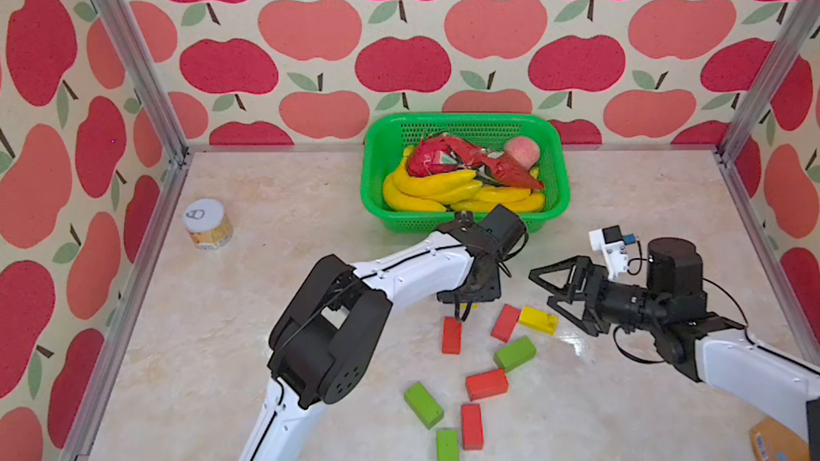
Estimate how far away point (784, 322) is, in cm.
97.9
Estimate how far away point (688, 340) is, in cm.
65.8
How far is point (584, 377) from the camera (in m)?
0.92
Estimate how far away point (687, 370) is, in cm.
67.0
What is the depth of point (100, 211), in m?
0.99
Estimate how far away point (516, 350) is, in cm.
92.7
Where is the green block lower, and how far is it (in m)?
(448, 455), 0.826 m
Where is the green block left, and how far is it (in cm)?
(419, 399), 87.9 cm
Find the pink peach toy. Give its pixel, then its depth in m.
(525, 149), 1.138 m
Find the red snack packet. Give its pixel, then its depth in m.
(432, 155), 1.104 m
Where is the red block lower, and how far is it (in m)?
(472, 414), 0.863 m
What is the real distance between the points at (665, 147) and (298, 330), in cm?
98.8
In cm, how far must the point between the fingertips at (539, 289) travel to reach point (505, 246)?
9.1
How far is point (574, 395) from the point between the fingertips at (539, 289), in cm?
18.6
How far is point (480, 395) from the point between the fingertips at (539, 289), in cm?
19.3
